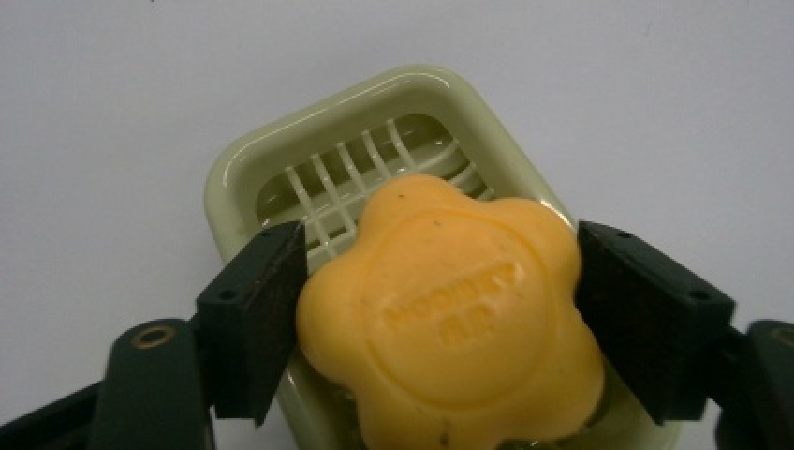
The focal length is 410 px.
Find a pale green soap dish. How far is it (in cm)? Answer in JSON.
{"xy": [409, 124], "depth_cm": 13.1}
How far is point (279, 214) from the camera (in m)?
0.130
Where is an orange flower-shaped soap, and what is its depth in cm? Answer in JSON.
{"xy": [442, 327], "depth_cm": 6.7}
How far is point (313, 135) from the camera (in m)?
0.120
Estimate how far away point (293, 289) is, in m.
0.083
